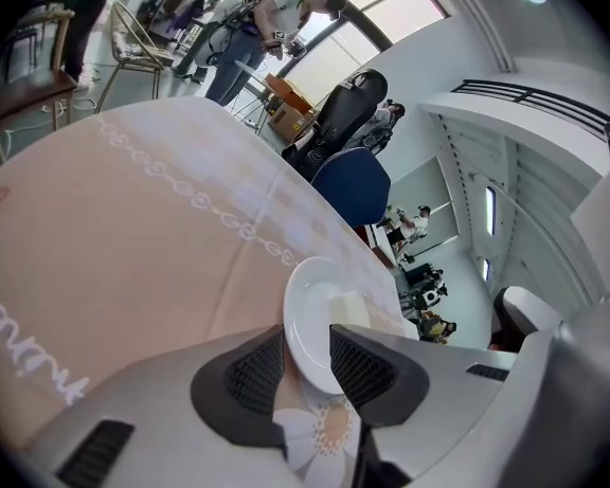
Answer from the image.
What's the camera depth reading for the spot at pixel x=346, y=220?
about 90 centimetres
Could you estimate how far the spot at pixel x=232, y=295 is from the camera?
about 10 centimetres
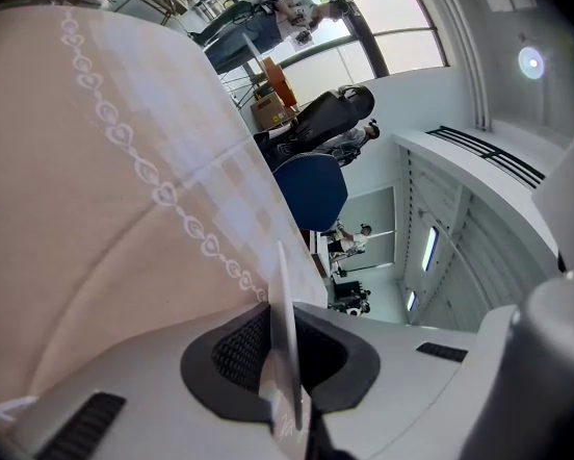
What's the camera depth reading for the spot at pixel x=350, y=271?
about 539 centimetres
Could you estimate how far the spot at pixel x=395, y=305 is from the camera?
about 427 centimetres
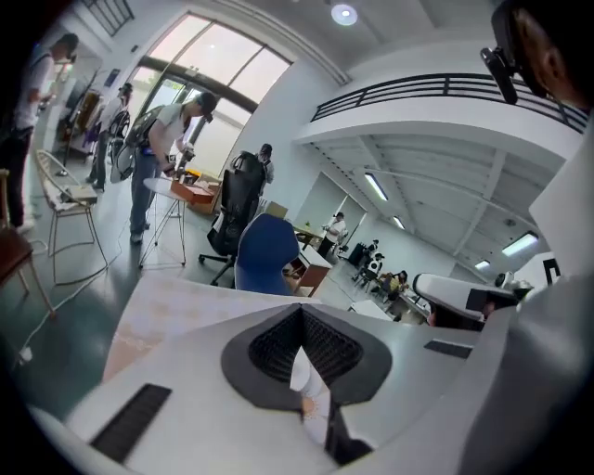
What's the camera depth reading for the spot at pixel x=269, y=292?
about 83 centimetres
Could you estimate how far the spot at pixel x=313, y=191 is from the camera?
about 399 centimetres
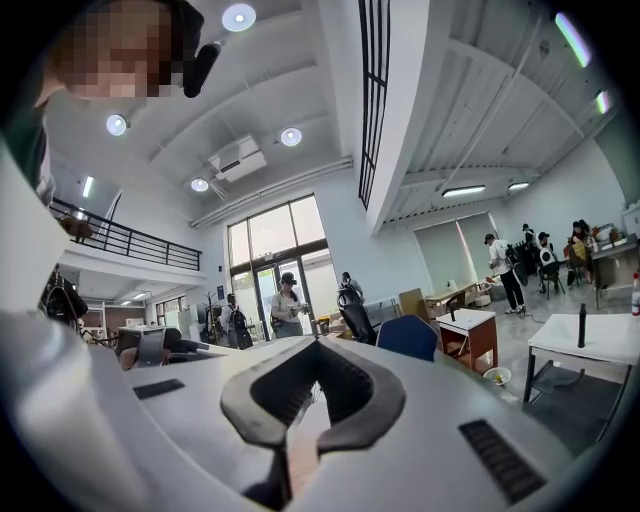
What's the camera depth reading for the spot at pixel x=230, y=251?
about 463 centimetres
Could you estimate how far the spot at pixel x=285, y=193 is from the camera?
about 438 centimetres
